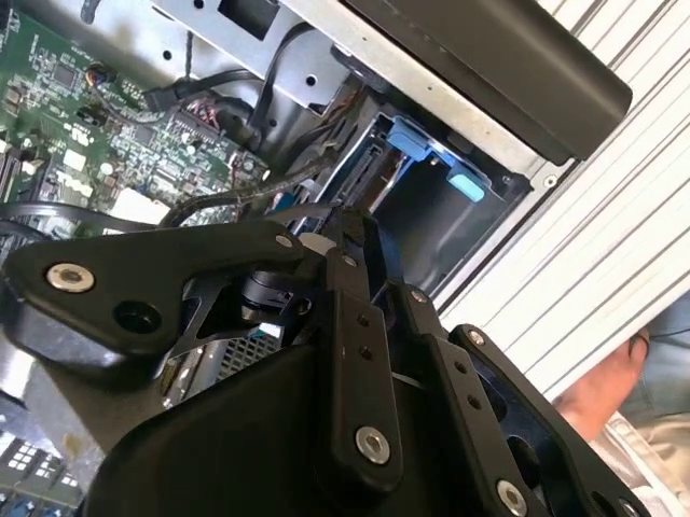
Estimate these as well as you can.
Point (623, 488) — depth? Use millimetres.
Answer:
About 85mm.
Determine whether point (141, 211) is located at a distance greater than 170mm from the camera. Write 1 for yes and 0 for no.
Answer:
1
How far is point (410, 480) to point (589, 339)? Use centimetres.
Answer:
approx 43.3cm
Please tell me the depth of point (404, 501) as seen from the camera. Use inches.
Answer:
Somewhere near 2.6in.
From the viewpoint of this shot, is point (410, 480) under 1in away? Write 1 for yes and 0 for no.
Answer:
0
